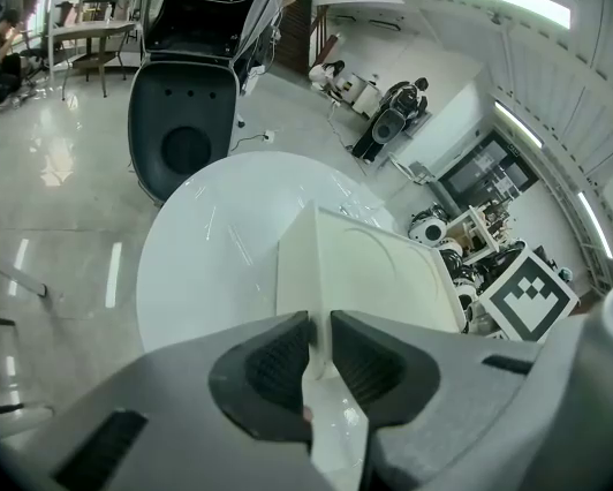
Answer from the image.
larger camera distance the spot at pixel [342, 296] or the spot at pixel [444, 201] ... the spot at pixel [444, 201]
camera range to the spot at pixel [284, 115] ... 193 cm
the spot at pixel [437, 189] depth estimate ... 439 cm
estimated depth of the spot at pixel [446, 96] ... 201 cm
